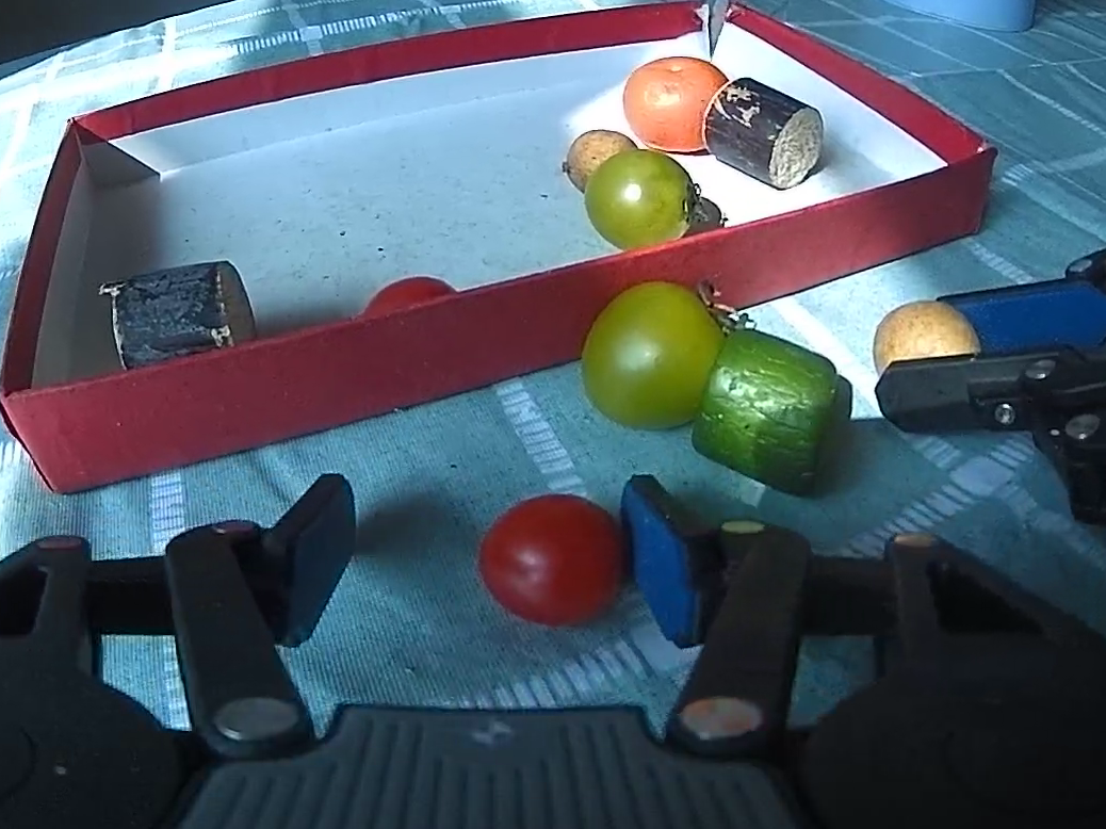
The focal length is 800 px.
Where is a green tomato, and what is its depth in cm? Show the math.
Pixel: (638, 199)
Edge pixels: (587, 213), (693, 183)
Apparent size = sqrt((693 - 587)**2 + (213 - 183)**2) = 110 px
Real size ~ 3.4 cm
Distance from the camera = focal length * real size / apparent size = 800 * 3.4 / 110 = 24.7 cm
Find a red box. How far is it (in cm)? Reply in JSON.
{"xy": [407, 359], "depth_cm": 18.6}
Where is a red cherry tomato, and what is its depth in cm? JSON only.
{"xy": [551, 558], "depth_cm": 13.8}
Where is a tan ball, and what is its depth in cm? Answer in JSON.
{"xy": [924, 335], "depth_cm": 17.8}
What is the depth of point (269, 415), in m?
0.18
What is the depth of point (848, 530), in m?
0.15
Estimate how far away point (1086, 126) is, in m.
0.33
